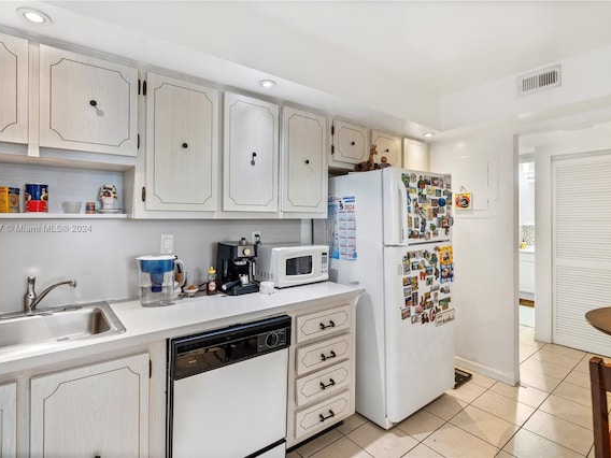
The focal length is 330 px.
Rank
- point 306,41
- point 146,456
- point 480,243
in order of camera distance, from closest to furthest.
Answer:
point 146,456
point 306,41
point 480,243

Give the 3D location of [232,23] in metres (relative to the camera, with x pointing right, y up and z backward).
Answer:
(-0.38, 1.08, -1.71)

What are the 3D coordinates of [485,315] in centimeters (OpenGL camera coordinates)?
(159, -77, -295)

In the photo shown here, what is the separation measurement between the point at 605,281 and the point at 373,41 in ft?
10.6

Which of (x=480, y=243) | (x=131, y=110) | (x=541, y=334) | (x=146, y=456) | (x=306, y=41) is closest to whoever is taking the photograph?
(x=146, y=456)

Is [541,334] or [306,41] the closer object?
[306,41]

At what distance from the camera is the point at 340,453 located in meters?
1.97

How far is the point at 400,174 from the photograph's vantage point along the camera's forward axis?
7.12 feet

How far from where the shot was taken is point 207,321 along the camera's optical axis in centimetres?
151

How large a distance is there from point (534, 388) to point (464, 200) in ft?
5.44

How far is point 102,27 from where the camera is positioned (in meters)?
1.37

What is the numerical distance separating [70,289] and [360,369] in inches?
74.1

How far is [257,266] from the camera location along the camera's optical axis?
229cm

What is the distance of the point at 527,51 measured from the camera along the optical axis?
2.21m

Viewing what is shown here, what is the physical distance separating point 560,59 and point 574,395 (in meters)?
2.51

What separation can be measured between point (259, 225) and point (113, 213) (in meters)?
0.99

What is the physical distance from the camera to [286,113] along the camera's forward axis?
7.20ft

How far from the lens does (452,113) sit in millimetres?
2912

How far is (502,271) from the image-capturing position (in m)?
2.83

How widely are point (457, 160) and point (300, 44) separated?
6.27ft

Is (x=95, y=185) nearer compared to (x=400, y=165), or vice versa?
(x=95, y=185)

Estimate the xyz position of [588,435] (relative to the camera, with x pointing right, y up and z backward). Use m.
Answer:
(1.80, -1.32, -2.13)

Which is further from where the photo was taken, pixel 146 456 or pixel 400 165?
pixel 400 165
